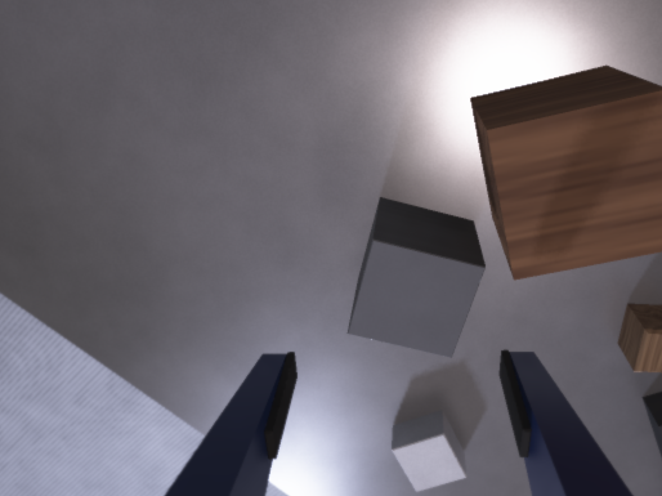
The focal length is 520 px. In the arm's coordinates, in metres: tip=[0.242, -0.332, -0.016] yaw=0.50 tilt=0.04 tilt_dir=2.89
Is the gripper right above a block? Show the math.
Block: pixel (416, 278)
Where the gripper would land: (400, 313)
Offset right in the picture ≈ 0.005 m
Offset up in the picture ≈ 0.014 m
Picture right, in the arm's axes = (cos(yaw), sin(yaw)) = (cos(0.50), sin(0.50)) = (0.878, 0.479)
Picture up, in the arm's axes = (-sin(yaw), cos(yaw)) = (-0.479, 0.878)
Move = offset right × picture right + offset up × picture up = 0.005 × (0.878, 0.479) + 0.014 × (-0.479, 0.878) = (-0.002, 0.015) m
Goal = tip + move = (0.242, -0.332) + (-0.002, 0.015) = (0.240, -0.317) m
Length of the move = √((-0.002)² + 0.015²) = 0.015 m
Lined up (within 0.02 m)? 0.015 < 0.02, so yes
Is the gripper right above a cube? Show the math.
Cube: pixel (577, 169)
Where the gripper would land: (400, 313)
Offset right in the picture ≈ 0.050 m
Offset up in the picture ≈ 0.055 m
Picture right, in the arm's axes = (cos(yaw), sin(yaw)) = (cos(0.50), sin(0.50)) = (0.878, 0.479)
Picture up, in the arm's axes = (-sin(yaw), cos(yaw)) = (-0.479, 0.878)
Move = offset right × picture right + offset up × picture up = 0.050 × (0.878, 0.479) + 0.055 × (-0.479, 0.878) = (0.018, 0.072) m
Goal = tip + move = (0.242, -0.332) + (0.018, 0.072) = (0.260, -0.260) m
Length of the move = √(0.018² + 0.072²) = 0.074 m
Lined up (within 0.02 m)? 0.074 ≥ 0.02, so no
